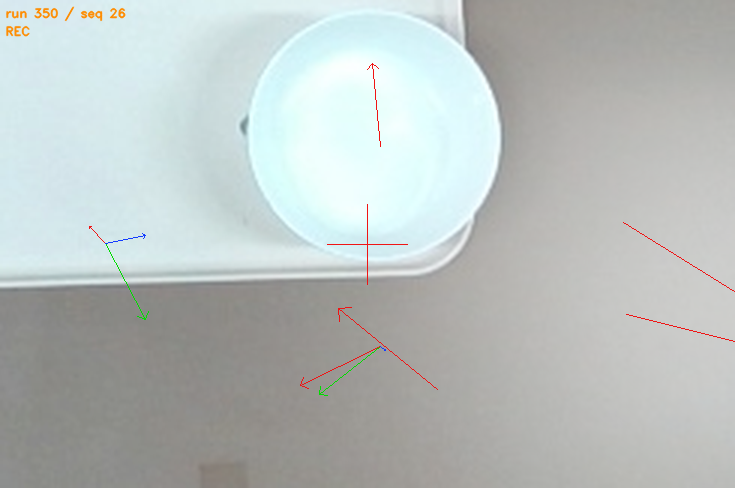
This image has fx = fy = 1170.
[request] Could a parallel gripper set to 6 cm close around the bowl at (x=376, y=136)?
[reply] No
